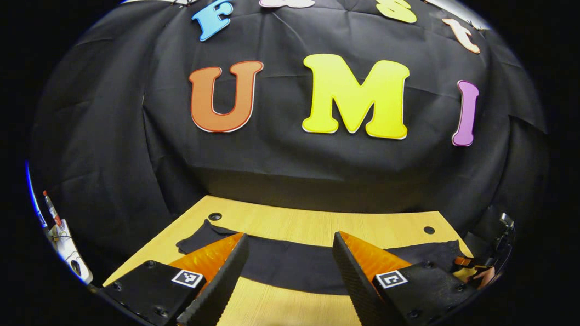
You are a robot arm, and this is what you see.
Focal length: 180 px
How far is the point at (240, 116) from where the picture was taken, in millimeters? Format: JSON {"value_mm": 577}
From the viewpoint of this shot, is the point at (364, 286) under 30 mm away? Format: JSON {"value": false}
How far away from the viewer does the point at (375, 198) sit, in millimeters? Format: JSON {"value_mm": 587}
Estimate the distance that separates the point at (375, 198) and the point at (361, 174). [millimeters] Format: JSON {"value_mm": 138}
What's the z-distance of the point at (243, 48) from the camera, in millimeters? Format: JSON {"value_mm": 504}
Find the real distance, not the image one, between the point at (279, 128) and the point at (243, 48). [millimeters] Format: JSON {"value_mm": 388}
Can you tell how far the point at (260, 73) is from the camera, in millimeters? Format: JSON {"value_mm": 522}
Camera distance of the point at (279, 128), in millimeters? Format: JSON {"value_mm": 560}
